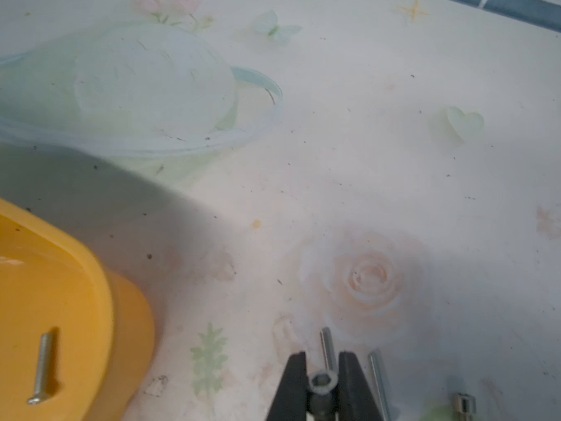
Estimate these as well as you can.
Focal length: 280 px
### I'd like to know the distance between the screw located at (321, 381) and the point at (9, 351). Give it in mm. Use a full sentence.
distance from the screw located at (321, 381) to the point at (9, 351) is roughly 201 millimetres

### I need the actual distance from the point at (77, 169) to the point at (550, 396), not the on-screen one. Give it in mm. Use a full sentence.
The distance of the point at (77, 169) from the point at (550, 396) is about 358 millimetres.

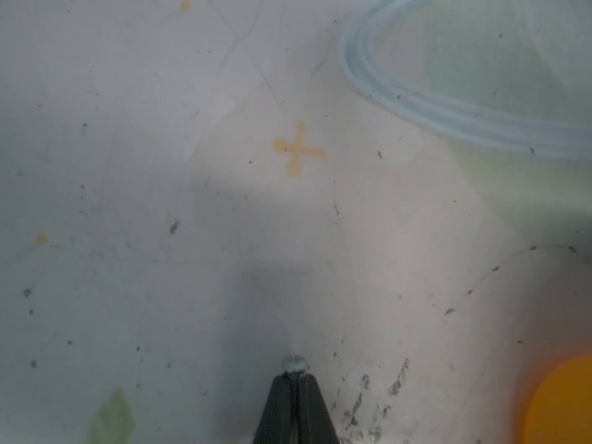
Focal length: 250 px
### I'd like to know the distance between the single screw located at (294, 363) and the point at (420, 401). Give it in mm. Use a full sentence.
distance from the single screw located at (294, 363) to the point at (420, 401) is roughly 58 millimetres

### I need the actual distance from the point at (479, 246) to the point at (8, 330), not the on-screen one. Give it in mm. Use a full sentence.
The distance of the point at (479, 246) from the point at (8, 330) is about 202 millimetres.

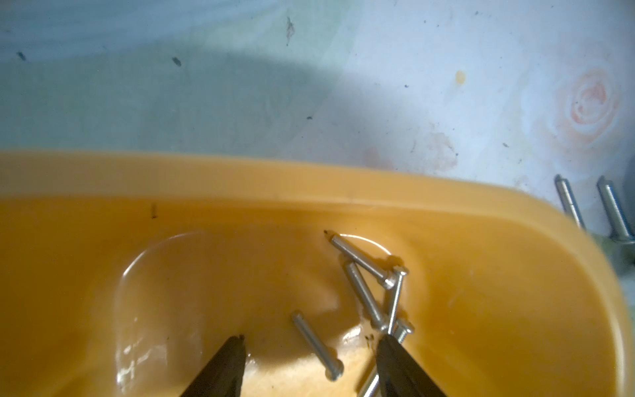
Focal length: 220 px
### I'd like to know the distance between the point at (319, 305) and the lone screw located at (317, 345). Give it in mm. Use a full sentence.
distance from the point at (319, 305) to the lone screw located at (317, 345) is roughly 16 millimetres

### I need the actual distance from the point at (561, 53) to the point at (373, 59), not the on-screen one. Give it in mm. Use a full sentence.
The distance of the point at (561, 53) from the point at (373, 59) is about 107 millimetres.

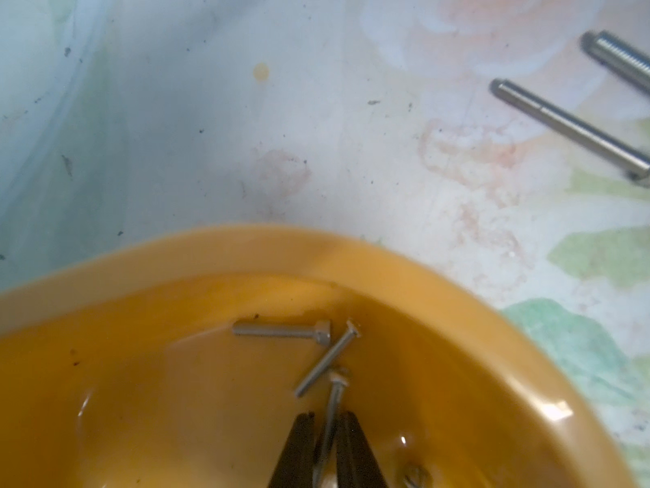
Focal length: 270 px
### I'd like to know the distance between the point at (509, 33) and the point at (47, 229). Give it in mm. Use a full sentence.
distance from the point at (509, 33) to the point at (47, 229) is roughly 176 millimetres

### I need the actual distance from the point at (534, 204) to the point at (599, 132), not the on-screen one. Give it in mm. Use a full sentence.
The distance of the point at (534, 204) from the point at (599, 132) is about 27 millimetres.

